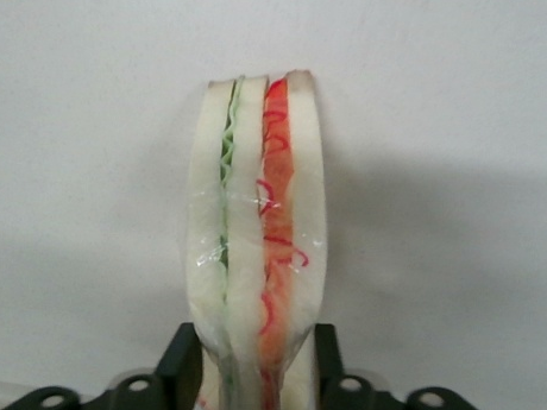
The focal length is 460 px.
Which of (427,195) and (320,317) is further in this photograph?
(320,317)

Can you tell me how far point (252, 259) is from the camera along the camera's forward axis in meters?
0.15

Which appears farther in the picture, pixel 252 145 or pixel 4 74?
pixel 4 74

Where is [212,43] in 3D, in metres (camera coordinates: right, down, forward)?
(-0.026, -0.070, 0.200)

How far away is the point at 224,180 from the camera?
0.519ft

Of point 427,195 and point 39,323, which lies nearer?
point 427,195

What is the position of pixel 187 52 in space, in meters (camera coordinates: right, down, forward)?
(-0.038, -0.067, 0.203)

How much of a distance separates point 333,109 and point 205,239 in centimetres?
8.9

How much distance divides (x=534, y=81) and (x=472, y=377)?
0.15 meters

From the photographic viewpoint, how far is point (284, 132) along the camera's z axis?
0.546 ft

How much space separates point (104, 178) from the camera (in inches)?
8.76

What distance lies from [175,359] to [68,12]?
6.21 inches

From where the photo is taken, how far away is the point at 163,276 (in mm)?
234

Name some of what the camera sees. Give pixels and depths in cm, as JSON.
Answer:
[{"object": "tray", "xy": [481, 145], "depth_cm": 20.3}, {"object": "sandwich", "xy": [259, 228], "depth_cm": 15.1}]

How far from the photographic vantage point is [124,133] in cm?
21.5

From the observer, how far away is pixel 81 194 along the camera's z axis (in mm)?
226

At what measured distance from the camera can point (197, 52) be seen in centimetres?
20.2

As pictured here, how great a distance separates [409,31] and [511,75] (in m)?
0.05
